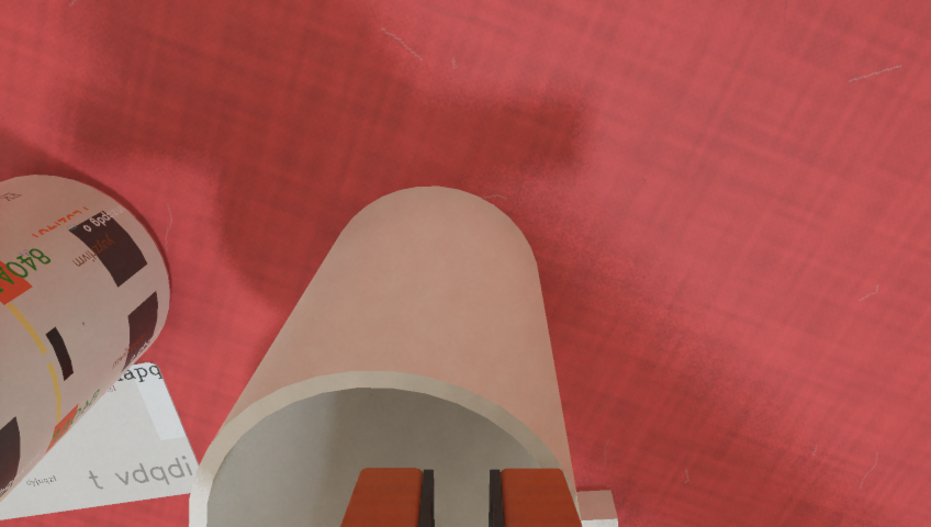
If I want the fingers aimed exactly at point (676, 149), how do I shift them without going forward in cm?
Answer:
I'd say 6.2 cm right and 3.5 cm up.
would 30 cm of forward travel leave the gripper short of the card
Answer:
no
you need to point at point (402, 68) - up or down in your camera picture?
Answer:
Shift up, then it points at point (402, 68).
